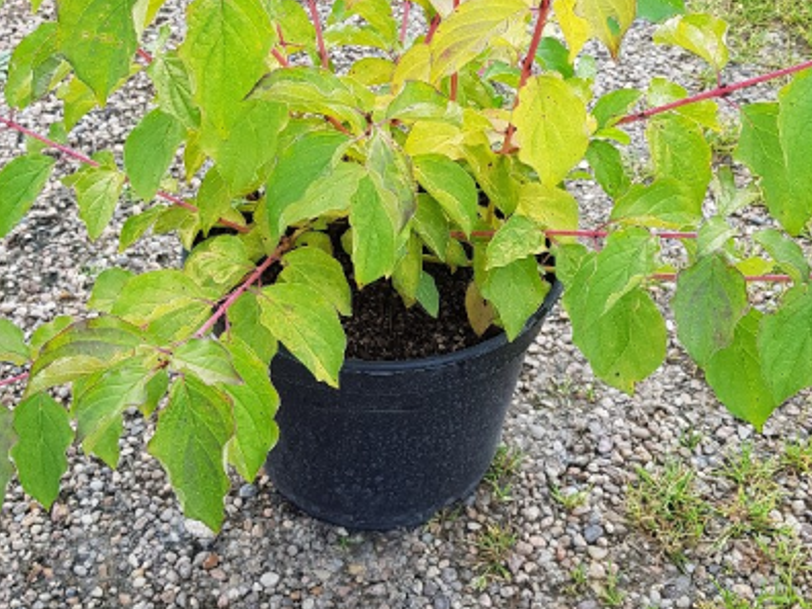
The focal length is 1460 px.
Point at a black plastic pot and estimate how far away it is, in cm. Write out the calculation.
Position in the image: (394, 431)
Edge pixels: (273, 482), (560, 296)
Size in pixels = √((560 − 273)² + (482 − 296)²) = 342 px
Actual size ≈ 29.7 cm
Depth = focal length × actual size / size in pixels = 1460 × 29.7 / 342 = 126.8 cm
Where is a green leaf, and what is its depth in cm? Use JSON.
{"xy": [802, 142], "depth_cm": 84.8}
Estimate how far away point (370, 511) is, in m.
1.341
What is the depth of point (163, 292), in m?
0.946
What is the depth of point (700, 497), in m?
1.442
